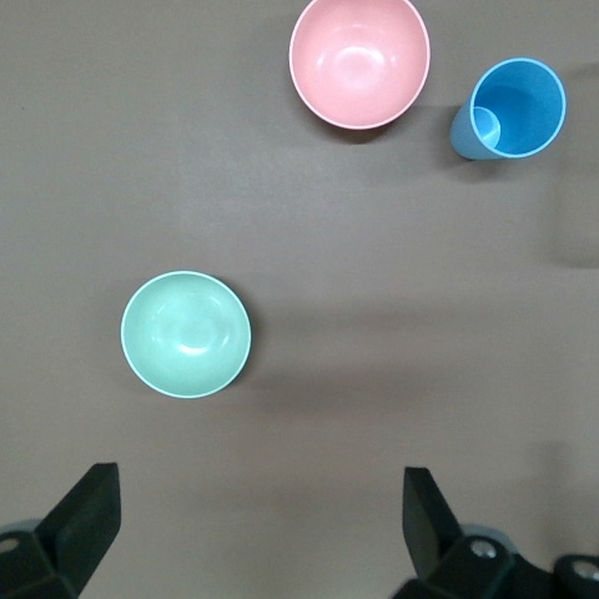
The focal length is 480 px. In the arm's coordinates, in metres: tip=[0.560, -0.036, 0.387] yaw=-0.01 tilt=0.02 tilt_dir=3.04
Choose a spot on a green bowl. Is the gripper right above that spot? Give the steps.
Green bowl: pixel (185, 331)
Where the gripper would land: (291, 314)
Error right in the picture ~ -0.121 m
Error up in the picture ~ -0.017 m
Picture right, in the arm's axes = (cos(yaw), sin(yaw)) = (cos(-0.01), sin(-0.01)) = (1.000, -0.010)
Picture up, in the arm's axes = (-sin(yaw), cos(yaw)) = (0.010, 1.000)
Move = error right * picture right + error up * picture up = -0.121 * (1.000, -0.010) + (-0.017) * (0.010, 1.000) = (-0.121, -0.016) m
Target = tip + move = (0.560, -0.036) + (-0.121, -0.016) = (0.439, -0.052) m
Length of the move = sqrt((-0.121)**2 + (-0.016)**2) = 0.122 m
Lined up (within 0.02 m)? 0.122 >= 0.02, so no
